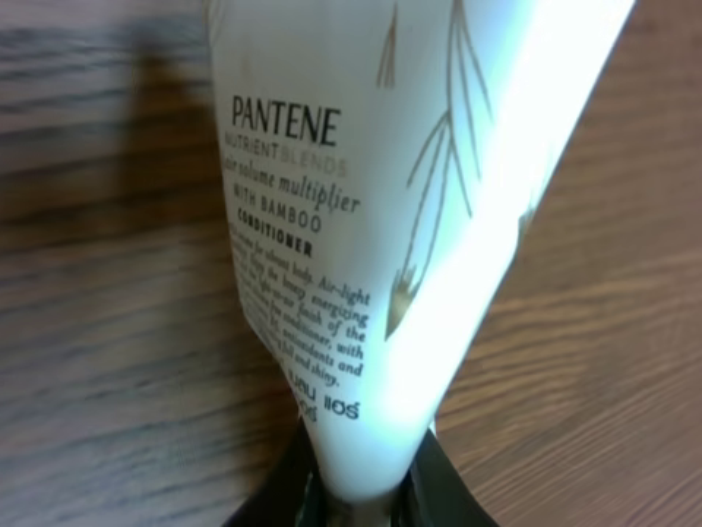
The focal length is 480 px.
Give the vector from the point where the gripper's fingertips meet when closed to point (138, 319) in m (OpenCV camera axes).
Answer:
(-0.063, -0.018, 0.042)

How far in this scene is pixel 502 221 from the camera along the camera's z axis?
6.1cm

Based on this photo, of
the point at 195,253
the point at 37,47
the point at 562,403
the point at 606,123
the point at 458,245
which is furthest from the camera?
the point at 562,403

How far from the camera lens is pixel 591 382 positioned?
25.1cm

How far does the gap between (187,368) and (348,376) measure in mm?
95

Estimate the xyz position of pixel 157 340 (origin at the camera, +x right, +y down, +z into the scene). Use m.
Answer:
(-0.057, 0.023, 0.140)

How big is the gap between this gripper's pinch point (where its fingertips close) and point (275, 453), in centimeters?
8.3

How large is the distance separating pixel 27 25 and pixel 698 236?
0.333 meters

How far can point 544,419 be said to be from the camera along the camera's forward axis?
0.778ft

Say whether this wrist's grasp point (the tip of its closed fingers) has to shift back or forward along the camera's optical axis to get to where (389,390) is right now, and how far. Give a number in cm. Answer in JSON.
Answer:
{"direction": "back", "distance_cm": 2.9}

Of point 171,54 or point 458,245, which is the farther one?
point 171,54

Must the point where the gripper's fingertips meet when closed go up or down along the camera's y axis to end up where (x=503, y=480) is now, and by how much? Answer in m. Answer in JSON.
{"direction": "down", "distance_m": 0.072}

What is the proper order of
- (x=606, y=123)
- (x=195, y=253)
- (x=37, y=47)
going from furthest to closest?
(x=606, y=123)
(x=195, y=253)
(x=37, y=47)

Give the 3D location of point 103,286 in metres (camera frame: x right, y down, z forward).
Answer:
(-0.068, 0.006, 0.131)

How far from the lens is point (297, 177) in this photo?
0.066 metres

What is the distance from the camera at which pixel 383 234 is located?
0.198 ft

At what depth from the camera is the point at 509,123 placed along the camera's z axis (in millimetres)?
55

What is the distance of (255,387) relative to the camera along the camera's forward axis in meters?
0.158

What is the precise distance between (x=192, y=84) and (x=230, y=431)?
0.108 metres

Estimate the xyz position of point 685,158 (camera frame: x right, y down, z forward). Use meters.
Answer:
(0.185, -0.058, 0.256)

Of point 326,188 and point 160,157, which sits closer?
point 326,188

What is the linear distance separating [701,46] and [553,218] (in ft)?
0.450

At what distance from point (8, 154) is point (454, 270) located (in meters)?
0.114

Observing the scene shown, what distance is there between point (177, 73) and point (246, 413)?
10.6 centimetres

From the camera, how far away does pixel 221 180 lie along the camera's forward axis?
0.140m

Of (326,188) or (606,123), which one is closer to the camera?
(326,188)

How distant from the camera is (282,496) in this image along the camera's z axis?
6.1 centimetres
